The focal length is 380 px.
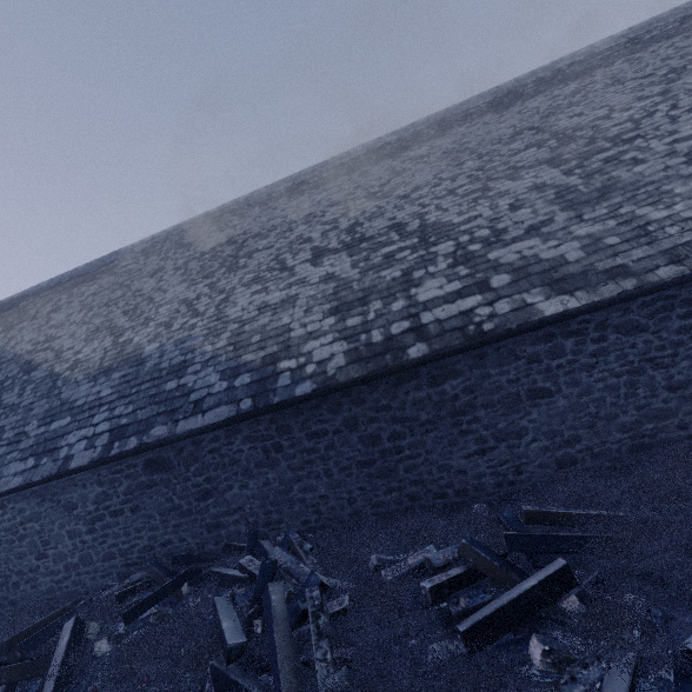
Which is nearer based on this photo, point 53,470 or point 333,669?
point 333,669

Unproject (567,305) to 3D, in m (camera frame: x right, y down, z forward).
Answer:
(3.36, -0.63, 5.73)

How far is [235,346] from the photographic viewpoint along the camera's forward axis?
795cm

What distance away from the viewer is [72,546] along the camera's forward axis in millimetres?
7859

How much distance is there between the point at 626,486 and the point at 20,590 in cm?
1174

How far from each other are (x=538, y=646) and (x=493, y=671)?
0.54 meters

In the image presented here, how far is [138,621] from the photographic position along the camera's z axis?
258 inches

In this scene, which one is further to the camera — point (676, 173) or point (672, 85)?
point (672, 85)

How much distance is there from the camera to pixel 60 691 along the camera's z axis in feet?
17.2

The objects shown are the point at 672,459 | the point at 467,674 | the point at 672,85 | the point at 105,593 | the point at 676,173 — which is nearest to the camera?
the point at 467,674

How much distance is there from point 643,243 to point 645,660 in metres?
5.51

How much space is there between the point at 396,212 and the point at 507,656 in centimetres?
832

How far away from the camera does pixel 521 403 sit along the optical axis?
6144mm

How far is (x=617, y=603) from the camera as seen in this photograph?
392 centimetres

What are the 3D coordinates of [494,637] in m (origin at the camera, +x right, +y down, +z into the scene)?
(1.52, 2.98, 3.96)

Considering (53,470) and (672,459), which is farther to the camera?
(53,470)

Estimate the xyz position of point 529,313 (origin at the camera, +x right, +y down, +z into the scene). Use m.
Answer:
(2.85, -0.52, 5.88)

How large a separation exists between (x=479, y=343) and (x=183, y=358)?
6213 millimetres

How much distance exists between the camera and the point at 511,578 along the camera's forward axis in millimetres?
4403

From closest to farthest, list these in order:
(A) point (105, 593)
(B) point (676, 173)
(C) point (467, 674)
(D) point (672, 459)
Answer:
(C) point (467, 674) → (D) point (672, 459) → (B) point (676, 173) → (A) point (105, 593)

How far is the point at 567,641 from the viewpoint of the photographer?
358 cm

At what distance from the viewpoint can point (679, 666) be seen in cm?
321

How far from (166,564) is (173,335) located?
483 cm
